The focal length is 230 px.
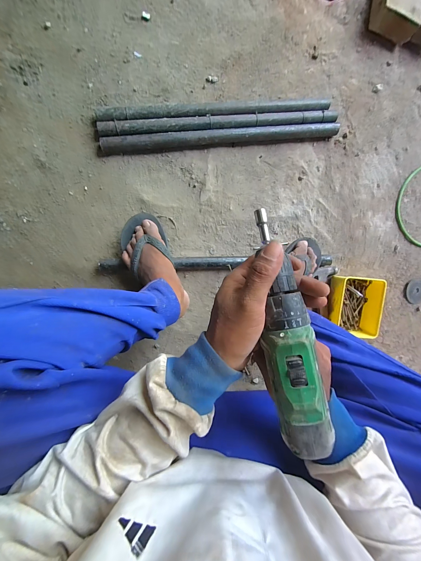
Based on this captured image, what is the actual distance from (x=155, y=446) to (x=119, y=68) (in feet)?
2.46

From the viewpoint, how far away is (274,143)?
0.61 meters

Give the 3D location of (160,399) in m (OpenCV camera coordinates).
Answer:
(-0.043, 0.102, 0.202)

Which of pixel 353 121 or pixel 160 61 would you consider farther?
pixel 353 121

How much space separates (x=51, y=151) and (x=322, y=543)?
0.77 meters

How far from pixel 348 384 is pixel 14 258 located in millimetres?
720

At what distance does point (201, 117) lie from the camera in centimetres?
55.5

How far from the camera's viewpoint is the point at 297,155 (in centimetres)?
62.8

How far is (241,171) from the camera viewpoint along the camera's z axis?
607mm

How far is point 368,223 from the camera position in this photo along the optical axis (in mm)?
656

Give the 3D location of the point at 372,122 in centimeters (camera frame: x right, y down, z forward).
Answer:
(44.9, -44.0, 64.8)

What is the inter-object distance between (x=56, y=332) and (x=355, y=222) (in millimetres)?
733

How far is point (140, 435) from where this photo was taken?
0.712ft

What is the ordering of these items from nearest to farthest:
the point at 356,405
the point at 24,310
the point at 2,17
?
the point at 24,310 → the point at 356,405 → the point at 2,17

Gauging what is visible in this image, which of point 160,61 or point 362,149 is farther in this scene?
point 362,149

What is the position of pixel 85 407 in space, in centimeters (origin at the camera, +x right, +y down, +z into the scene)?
(-13.3, 13.5, 24.9)

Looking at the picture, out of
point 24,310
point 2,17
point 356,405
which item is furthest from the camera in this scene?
point 2,17

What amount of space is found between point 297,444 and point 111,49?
81.7 cm

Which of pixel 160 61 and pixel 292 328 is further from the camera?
pixel 160 61

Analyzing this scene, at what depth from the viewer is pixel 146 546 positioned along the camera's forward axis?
167mm

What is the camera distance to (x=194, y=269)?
1.876 ft

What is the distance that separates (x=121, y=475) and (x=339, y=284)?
60.6 centimetres

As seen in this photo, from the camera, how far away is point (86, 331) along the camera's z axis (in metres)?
0.28
